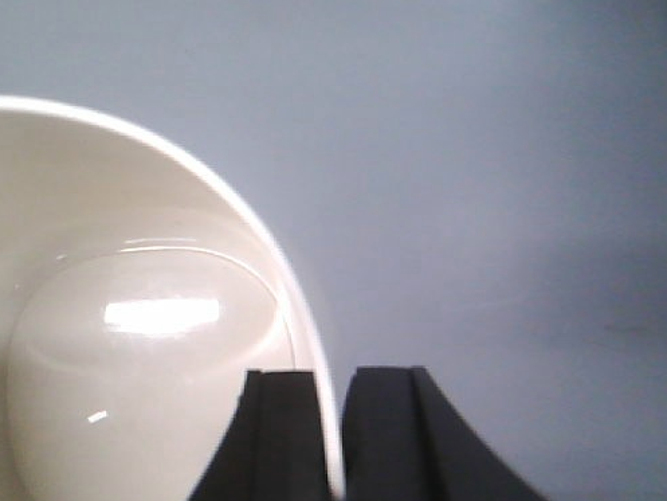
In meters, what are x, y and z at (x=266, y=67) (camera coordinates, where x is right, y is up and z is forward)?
(-0.142, 0.388, 1.402)

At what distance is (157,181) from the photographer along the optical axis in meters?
0.15

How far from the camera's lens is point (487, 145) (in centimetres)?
127.6

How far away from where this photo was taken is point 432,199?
1.22 metres

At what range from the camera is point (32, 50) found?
1456 millimetres

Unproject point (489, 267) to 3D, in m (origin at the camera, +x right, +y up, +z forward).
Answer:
(0.269, -0.030, 1.148)

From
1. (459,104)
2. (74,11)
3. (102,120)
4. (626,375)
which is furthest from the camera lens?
(74,11)

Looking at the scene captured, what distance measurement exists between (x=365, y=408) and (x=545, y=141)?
4.140 feet

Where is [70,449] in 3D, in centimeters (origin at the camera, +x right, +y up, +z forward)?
(-7.1, -5.3, 18.1)

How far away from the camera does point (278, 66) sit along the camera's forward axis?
1403 mm

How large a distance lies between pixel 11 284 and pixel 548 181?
116.5 cm

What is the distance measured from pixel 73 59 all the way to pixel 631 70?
1173mm

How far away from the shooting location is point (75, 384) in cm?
18.2

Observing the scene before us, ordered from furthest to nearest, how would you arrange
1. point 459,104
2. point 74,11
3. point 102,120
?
point 74,11
point 459,104
point 102,120

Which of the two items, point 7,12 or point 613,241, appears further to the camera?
point 7,12

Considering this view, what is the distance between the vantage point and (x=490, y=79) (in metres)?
1.36

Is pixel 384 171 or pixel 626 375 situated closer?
pixel 626 375

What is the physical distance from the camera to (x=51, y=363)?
0.18 m

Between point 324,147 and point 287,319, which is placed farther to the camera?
point 324,147

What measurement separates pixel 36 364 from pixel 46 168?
0.211 ft

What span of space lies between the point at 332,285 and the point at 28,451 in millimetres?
968

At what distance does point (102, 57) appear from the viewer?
4.720 ft

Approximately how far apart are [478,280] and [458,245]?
74mm
